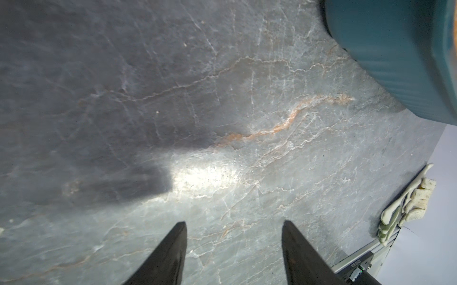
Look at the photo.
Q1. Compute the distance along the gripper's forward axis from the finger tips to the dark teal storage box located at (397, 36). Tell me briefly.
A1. Something like 4.4 centimeters.

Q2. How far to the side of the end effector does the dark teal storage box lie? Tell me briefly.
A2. Approximately 9.6 centimeters to the right.

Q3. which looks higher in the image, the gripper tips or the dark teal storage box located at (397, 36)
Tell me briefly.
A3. The dark teal storage box located at (397, 36) is higher in the image.

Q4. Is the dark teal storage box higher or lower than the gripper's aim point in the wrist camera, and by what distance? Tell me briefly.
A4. Looks like 9.7 centimeters up.

